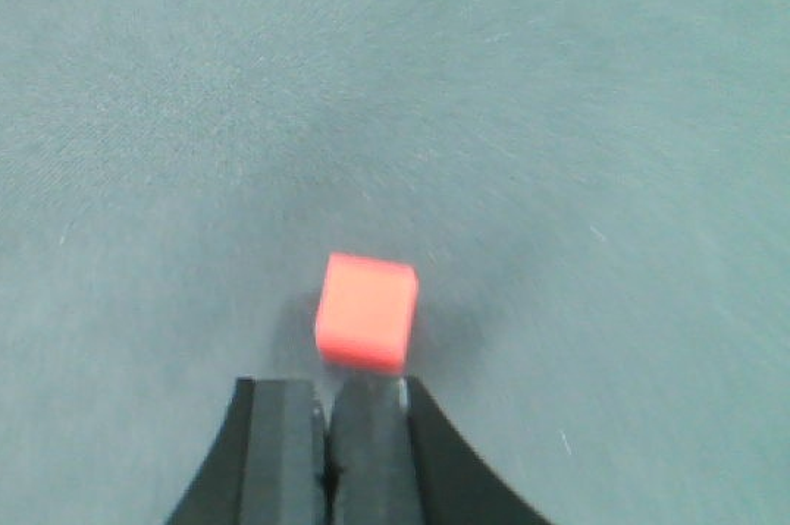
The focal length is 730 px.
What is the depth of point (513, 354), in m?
0.306
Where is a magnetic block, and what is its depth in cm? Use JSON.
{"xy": [370, 295], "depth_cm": 28.5}
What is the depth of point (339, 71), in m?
0.364
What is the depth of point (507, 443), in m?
0.292
